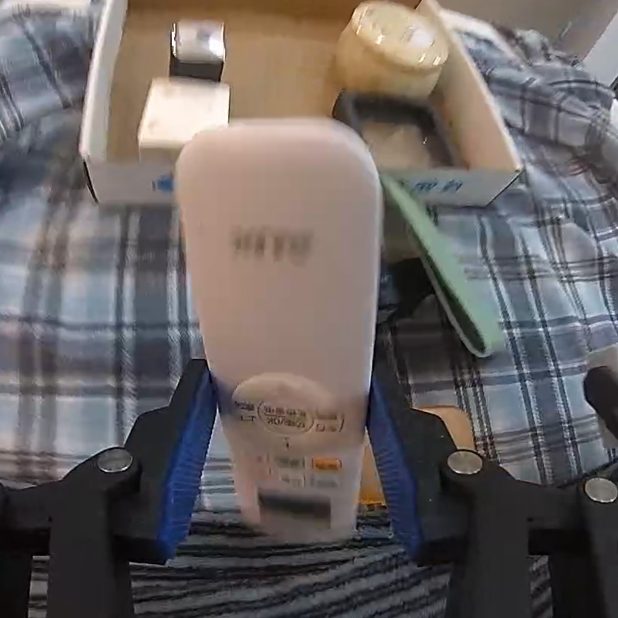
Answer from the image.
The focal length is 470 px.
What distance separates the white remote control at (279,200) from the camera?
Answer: 3.3 inches
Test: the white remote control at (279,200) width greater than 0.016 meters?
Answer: Yes
